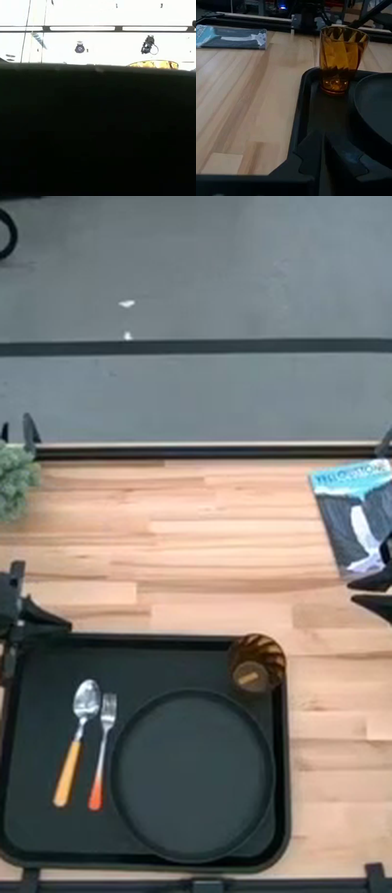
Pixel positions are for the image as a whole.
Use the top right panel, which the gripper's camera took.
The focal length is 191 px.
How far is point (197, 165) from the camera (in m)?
0.238
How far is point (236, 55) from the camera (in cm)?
49.4
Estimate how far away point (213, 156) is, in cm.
25.1
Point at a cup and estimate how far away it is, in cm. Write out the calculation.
Location: (342, 58)
Endpoints: (342, 92), (344, 26)
Size in pixels = √((344 − 342)² + (92 − 26)²) = 66 px
Physical size ≈ 13.0 cm
Distance = focal length × physical size / size in pixels = 191 × 13.0 / 66 = 37.6 cm
